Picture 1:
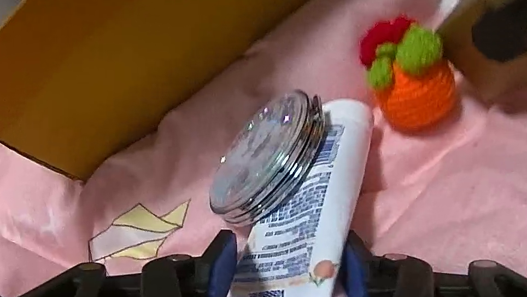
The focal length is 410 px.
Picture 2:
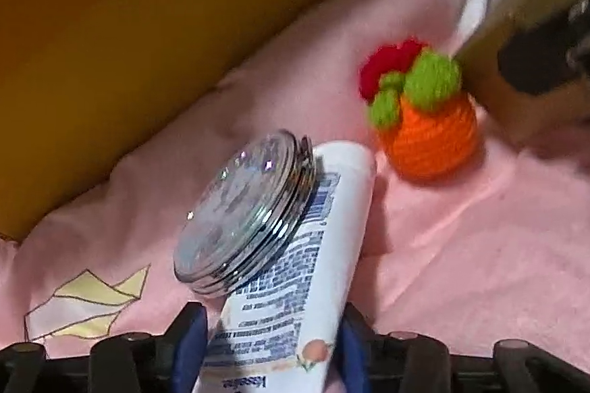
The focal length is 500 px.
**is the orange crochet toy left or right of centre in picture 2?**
Right.

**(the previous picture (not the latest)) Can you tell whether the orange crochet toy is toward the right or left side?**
Right.

